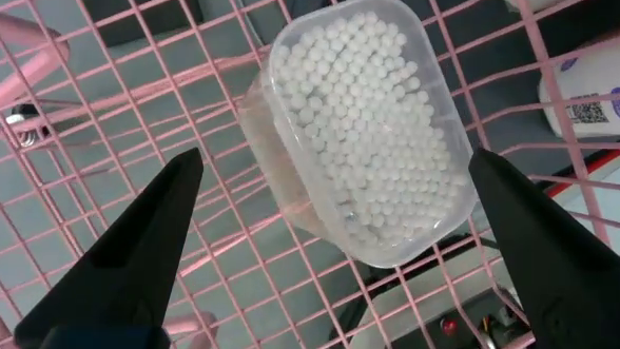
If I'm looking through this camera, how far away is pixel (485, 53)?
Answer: approximately 29.5 centimetres
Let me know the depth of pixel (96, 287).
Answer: approximately 7.3 centimetres
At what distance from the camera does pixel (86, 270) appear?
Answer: approximately 7.6 centimetres
